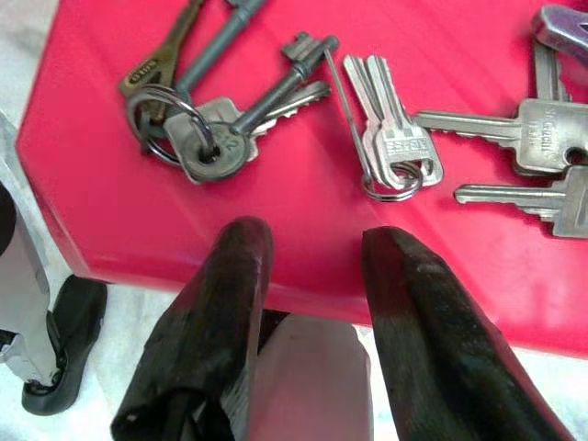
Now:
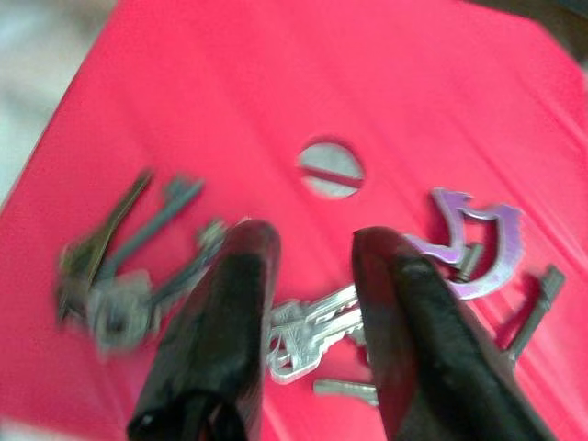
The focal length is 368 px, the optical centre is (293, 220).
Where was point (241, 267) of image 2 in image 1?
on the gripper
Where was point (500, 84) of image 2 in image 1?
out of view
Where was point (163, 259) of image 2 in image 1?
[243, 78]
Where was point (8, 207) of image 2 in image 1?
[52, 41]
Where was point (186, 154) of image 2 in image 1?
out of view
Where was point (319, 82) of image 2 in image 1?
out of view
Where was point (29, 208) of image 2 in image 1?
[76, 39]
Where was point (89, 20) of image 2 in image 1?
out of view
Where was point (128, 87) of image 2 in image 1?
out of view
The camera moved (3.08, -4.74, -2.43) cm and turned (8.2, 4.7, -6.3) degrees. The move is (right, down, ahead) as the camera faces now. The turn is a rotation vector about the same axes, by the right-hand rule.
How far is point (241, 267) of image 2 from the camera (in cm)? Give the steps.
In image 1: it moves with the camera, so can't triangulate
Estimated depth ≈ 7.3 cm
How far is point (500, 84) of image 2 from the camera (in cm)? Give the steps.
In image 1: out of view, so can't triangulate
Estimated depth ≈ 19.6 cm
